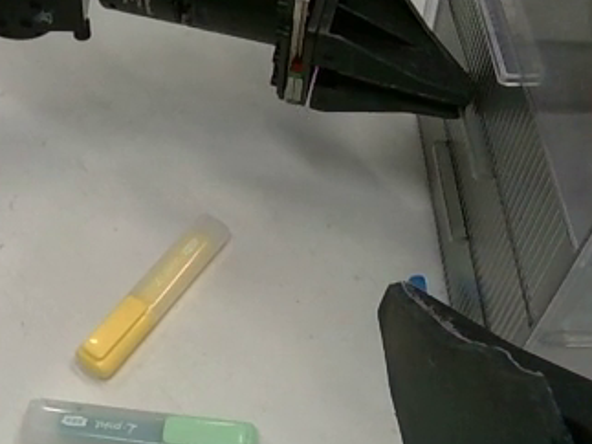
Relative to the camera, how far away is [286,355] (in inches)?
15.37

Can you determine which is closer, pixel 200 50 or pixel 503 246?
pixel 503 246

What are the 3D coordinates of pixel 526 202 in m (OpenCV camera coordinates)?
(0.088, -0.007, 0.287)

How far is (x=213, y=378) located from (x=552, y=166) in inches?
8.05

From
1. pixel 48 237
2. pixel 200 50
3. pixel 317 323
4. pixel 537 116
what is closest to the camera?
pixel 537 116

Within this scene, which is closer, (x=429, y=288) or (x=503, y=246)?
(x=503, y=246)

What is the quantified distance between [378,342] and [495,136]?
13.1 cm

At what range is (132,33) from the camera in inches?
21.99

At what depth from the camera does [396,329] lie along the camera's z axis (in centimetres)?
14.5

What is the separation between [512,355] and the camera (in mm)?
107

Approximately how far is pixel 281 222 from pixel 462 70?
14.2cm

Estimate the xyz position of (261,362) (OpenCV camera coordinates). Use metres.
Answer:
(-0.019, 0.075, 0.387)

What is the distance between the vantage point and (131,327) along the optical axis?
0.379 m

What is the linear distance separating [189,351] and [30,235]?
0.432 ft

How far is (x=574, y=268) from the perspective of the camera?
24.2 centimetres

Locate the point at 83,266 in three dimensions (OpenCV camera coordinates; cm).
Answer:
(-12.8, 2.7, 42.1)

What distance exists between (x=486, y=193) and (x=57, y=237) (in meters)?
0.252

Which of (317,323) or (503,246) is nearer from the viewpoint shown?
(503,246)

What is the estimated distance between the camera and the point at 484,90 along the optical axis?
34.5cm

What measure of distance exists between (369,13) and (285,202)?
0.138 meters

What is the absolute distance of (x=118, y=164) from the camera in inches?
18.62

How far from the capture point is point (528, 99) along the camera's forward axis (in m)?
0.289

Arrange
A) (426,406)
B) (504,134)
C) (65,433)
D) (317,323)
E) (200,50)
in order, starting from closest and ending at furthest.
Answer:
1. (426,406)
2. (504,134)
3. (65,433)
4. (317,323)
5. (200,50)
